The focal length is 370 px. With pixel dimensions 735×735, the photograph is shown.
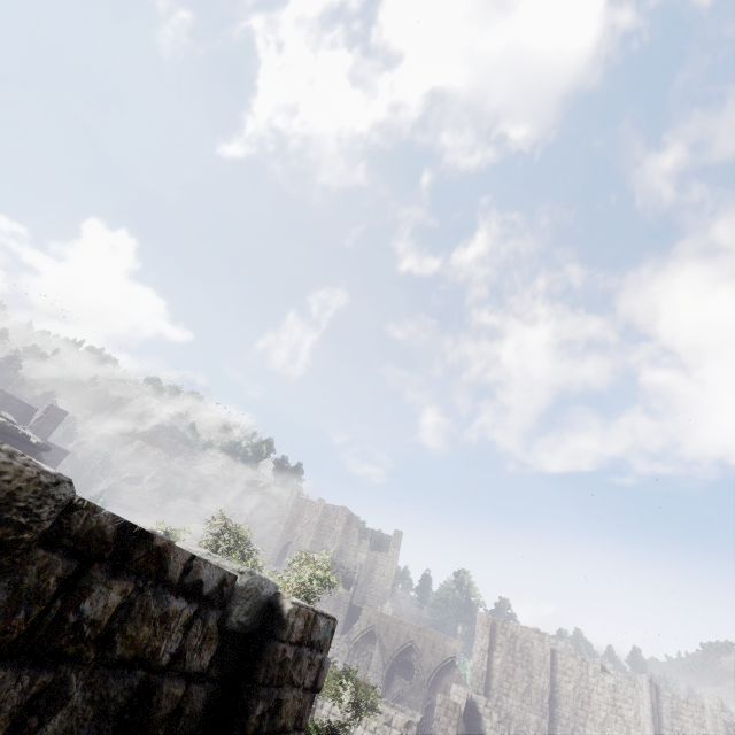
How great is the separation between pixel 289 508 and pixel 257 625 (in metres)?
64.3

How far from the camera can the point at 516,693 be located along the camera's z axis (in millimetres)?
31516

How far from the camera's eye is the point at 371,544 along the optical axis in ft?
225

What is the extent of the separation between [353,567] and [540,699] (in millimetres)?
28994

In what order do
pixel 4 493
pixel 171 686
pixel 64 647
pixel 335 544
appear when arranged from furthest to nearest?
pixel 335 544, pixel 171 686, pixel 64 647, pixel 4 493

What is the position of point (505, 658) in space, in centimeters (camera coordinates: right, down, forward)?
(1247, 2624, 3312)

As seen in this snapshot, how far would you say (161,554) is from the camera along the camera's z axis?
2576 mm

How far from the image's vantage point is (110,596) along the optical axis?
2.26 m

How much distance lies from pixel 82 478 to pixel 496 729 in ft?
228

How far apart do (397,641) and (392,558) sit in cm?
2268

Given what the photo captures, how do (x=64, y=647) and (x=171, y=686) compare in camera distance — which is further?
(x=171, y=686)

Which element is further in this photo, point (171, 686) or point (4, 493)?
point (171, 686)

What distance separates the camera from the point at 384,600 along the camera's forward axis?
2165 inches

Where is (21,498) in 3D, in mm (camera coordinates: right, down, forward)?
(-1683, 639, 1786)

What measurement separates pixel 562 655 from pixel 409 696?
14096 millimetres

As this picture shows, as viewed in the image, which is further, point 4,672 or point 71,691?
point 71,691

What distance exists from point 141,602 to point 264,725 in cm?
187

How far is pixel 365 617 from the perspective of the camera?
37500 millimetres

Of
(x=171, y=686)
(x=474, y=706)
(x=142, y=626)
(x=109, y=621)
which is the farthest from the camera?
(x=474, y=706)

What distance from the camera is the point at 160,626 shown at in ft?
8.49

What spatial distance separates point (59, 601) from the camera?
201cm

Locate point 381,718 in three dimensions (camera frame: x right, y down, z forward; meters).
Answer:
(0.70, 17.23, 18.05)

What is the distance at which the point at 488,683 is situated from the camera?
32.5 metres
